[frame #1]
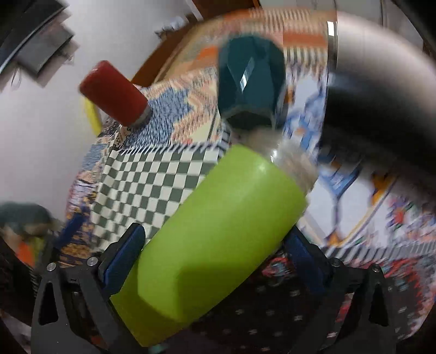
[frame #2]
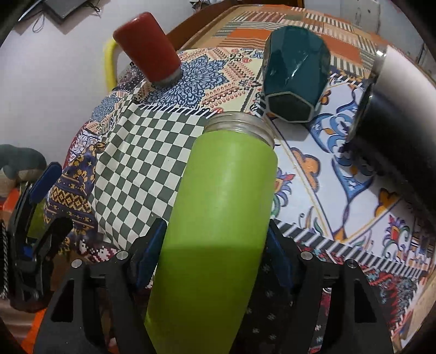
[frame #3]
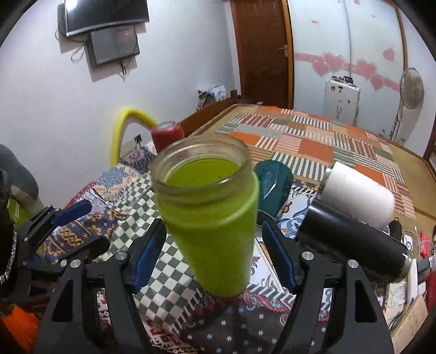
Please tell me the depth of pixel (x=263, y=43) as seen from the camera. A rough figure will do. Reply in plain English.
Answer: About 182 cm.
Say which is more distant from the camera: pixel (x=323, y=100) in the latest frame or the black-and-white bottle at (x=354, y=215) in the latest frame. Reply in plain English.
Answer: Pixel (x=323, y=100) in the latest frame is deeper.
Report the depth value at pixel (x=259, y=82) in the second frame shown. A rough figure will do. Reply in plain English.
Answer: About 17 cm.
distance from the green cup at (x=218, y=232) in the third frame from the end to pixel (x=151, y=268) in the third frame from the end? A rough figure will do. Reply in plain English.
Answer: About 5 cm apart.
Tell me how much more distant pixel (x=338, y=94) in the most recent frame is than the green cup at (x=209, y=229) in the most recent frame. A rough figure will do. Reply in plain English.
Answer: Pixel (x=338, y=94) in the most recent frame is farther by 102 cm.
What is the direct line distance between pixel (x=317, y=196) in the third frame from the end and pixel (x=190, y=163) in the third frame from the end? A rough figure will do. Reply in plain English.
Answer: I'd say 12 cm.
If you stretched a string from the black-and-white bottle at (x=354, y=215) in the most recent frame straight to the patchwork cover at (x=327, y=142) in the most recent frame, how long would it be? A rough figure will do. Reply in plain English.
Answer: Roughly 75 cm in a straight line.
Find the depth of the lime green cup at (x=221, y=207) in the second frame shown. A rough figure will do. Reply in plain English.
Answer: Estimated at 8 cm.
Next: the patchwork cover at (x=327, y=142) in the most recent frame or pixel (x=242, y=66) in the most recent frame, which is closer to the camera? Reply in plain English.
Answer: That's the patchwork cover at (x=327, y=142) in the most recent frame.
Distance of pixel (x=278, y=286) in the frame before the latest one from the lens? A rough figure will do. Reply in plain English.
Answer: The depth is 10 cm.
